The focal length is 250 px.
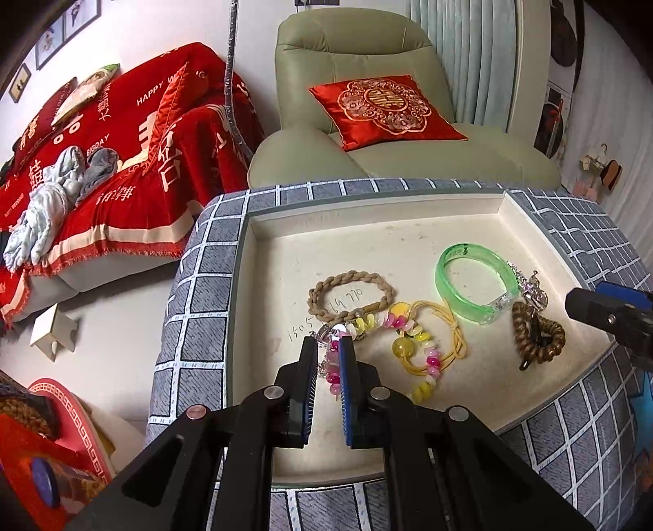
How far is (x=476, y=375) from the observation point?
141 mm

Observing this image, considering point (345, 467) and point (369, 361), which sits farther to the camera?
point (369, 361)

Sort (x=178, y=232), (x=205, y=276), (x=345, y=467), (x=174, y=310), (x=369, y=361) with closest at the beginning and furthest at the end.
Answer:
(x=345, y=467) < (x=369, y=361) < (x=174, y=310) < (x=205, y=276) < (x=178, y=232)

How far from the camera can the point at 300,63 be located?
2.371ft

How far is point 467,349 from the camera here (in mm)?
152

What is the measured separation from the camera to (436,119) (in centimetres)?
65.8

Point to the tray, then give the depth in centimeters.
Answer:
[366,228], 24.0 centimeters

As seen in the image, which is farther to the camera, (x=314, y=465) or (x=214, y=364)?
(x=214, y=364)

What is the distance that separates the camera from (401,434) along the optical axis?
0.189ft

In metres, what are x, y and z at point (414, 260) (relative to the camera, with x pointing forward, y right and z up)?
(0.210, 0.073, 0.016)

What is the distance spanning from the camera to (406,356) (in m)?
0.150

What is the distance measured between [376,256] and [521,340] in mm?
141

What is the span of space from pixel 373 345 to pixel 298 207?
0.455 feet

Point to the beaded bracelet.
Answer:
(412, 351)

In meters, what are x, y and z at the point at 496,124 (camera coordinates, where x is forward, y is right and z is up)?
(0.785, 0.748, 0.695)

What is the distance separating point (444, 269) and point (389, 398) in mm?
156

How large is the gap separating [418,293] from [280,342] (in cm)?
10.9

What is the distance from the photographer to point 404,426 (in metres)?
0.061

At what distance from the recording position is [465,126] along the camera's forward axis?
751 millimetres
